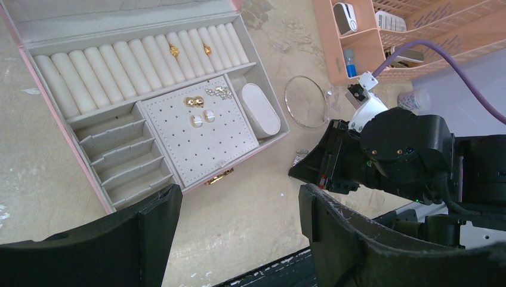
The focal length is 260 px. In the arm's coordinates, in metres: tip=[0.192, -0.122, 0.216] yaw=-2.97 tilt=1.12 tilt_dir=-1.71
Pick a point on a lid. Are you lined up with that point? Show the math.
Lid: pixel (46, 20)
Where the gripper would land if lowered straight down: (161, 193)
Gap right in the picture ≈ -0.123 m
Gap up in the picture ≈ 0.139 m
Picture right, in the arm's axes = (cos(yaw), sin(yaw)) = (cos(-2.97), sin(-2.97)) = (-0.985, -0.171)
Picture up, in the arm's axes = (-sin(yaw), cos(yaw)) = (0.171, -0.985)
Move = gap right × picture right + gap up × picture up = -0.123 × (-0.985, -0.171) + 0.139 × (0.171, -0.985) = (0.145, -0.116) m
New position = tip + move = (0.192, -0.122) + (0.145, -0.116) = (0.337, -0.238) m
Distance to move = √(0.145² + (-0.116)²) = 0.186 m
Lined up (within 0.02 m)? 0.186 ≥ 0.02, so no
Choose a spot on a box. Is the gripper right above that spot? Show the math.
Box: pixel (67, 26)
Where the gripper would land if lowered straight down: (161, 193)
Gap right in the picture ≈ -0.109 m
Gap up in the picture ≈ 0.141 m
Picture right, in the arm's axes = (cos(yaw), sin(yaw)) = (cos(-2.97), sin(-2.97)) = (-0.985, -0.171)
Picture up, in the arm's axes = (-sin(yaw), cos(yaw)) = (0.171, -0.985)
Move = gap right × picture right + gap up × picture up = -0.109 × (-0.985, -0.171) + 0.141 × (0.171, -0.985) = (0.131, -0.120) m
New position = tip + move = (0.192, -0.122) + (0.131, -0.120) = (0.323, -0.242) m
Distance to move = √(0.131² + (-0.120)²) = 0.178 m
Lined up (within 0.02 m)? 0.178 ≥ 0.02, so no
